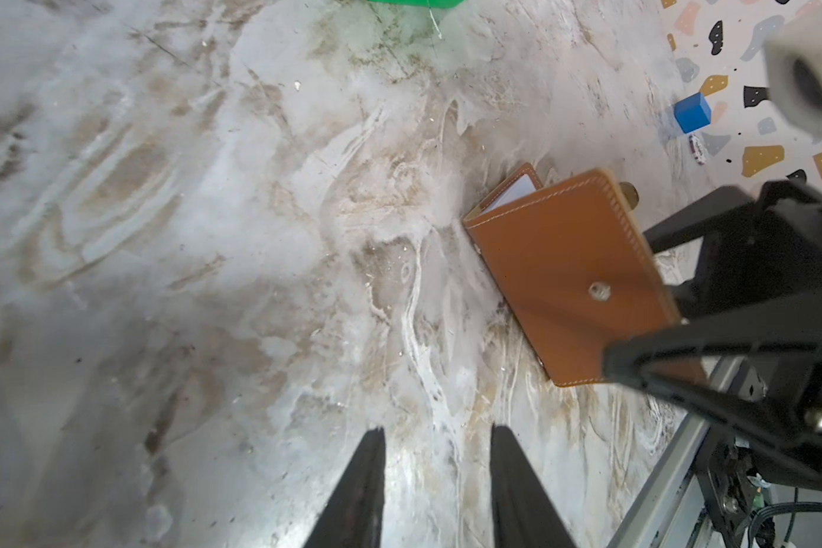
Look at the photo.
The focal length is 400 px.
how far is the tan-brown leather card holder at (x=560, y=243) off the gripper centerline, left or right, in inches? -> 2.2 to the right
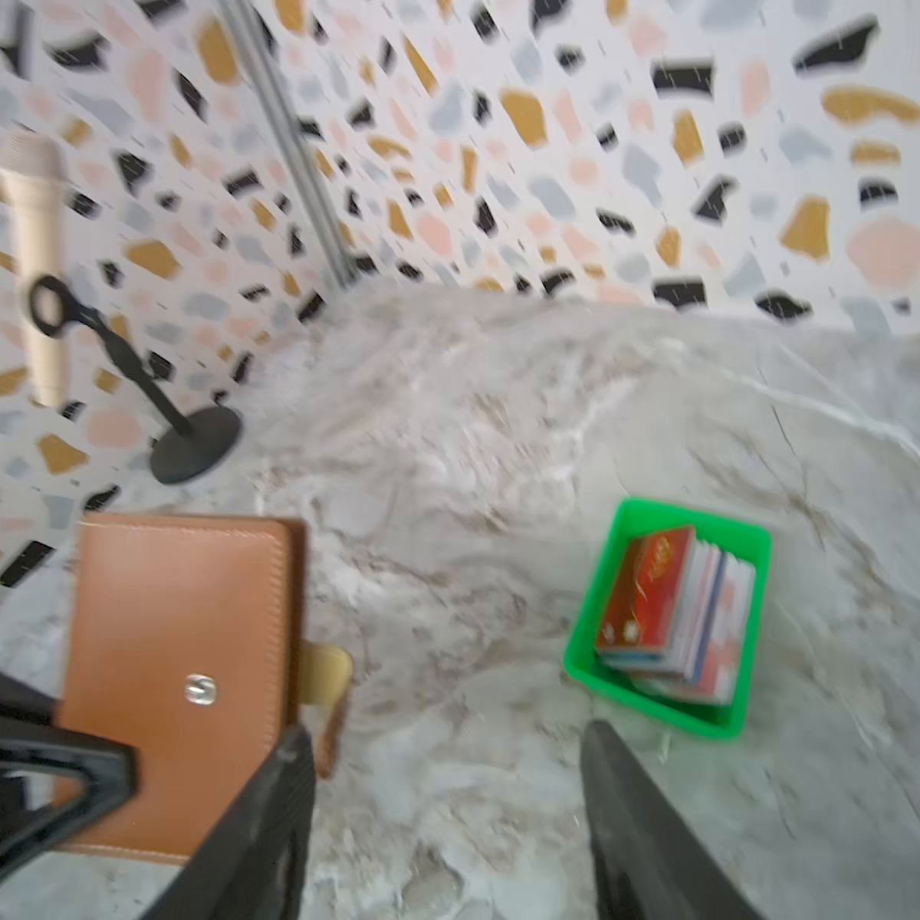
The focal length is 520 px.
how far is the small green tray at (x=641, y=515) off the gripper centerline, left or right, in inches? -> 5.3 to the right
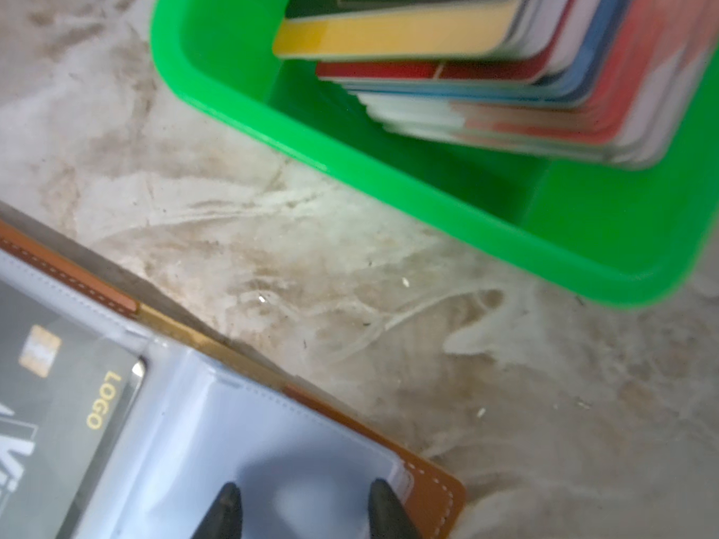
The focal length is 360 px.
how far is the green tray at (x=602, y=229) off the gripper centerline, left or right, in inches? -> 2.3 to the right
